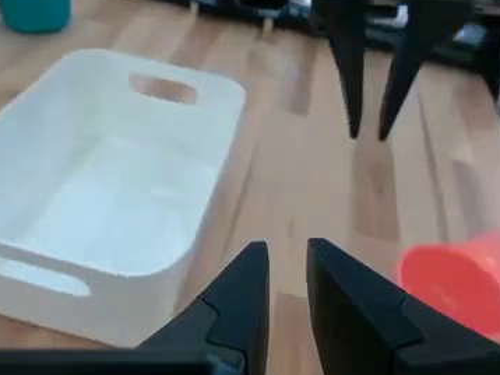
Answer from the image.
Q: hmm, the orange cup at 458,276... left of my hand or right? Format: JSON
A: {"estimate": "right"}
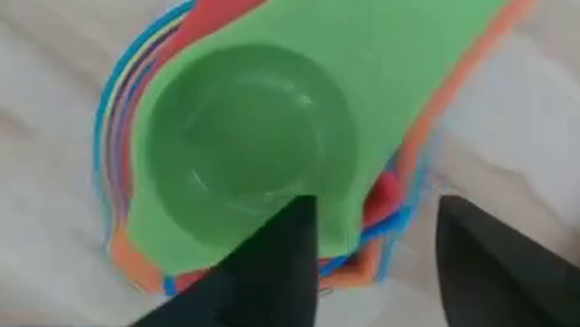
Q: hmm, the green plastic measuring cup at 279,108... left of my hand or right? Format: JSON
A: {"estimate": "left"}
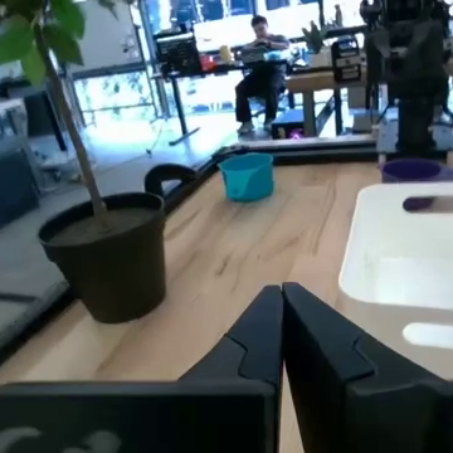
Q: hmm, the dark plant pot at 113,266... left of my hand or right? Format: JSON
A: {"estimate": "left"}
